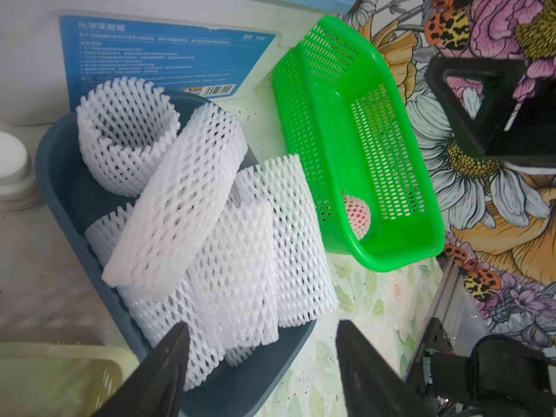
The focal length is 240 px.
Suppose the picture is shown in a mirror. Does the blue-grey bin at (61, 174) then appear on the right?
Answer: yes
To put the green basket at (402, 253) dead centre, is aiming the camera a bit more to the left the correct fix?
Answer: no
